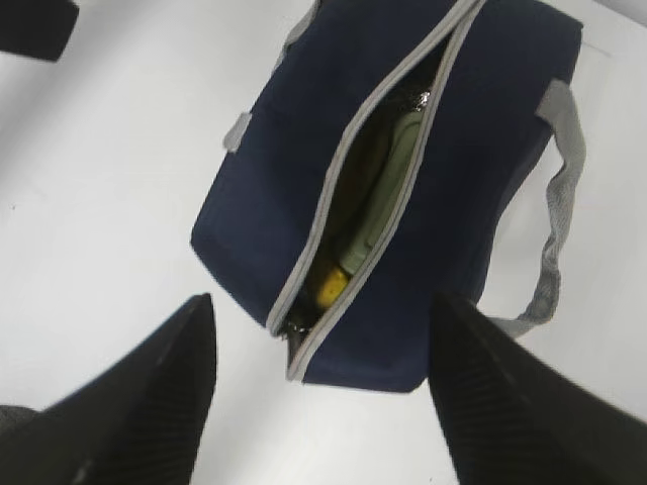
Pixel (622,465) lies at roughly 57 millimetres from the camera.
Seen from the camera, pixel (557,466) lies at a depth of 60 millimetres.
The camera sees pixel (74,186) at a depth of 472 millimetres.
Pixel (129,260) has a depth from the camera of 453 millimetres.
